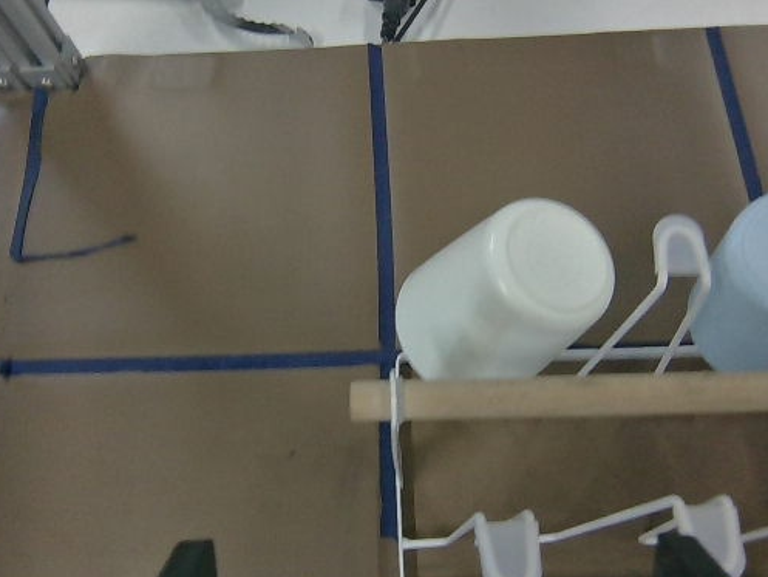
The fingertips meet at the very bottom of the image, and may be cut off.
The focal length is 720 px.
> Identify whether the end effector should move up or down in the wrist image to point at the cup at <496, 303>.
In the wrist camera image, pointing straight at the cup at <496, 303> requires the gripper to move up.
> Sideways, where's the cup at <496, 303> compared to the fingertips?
Centering the tool tip on the cup at <496, 303> calls for a sideways translation of 0.032 m right.
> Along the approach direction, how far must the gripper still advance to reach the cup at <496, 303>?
Depth-wise, along the approach, the cup at <496, 303> lies in front of the fingers by 0.117 m.
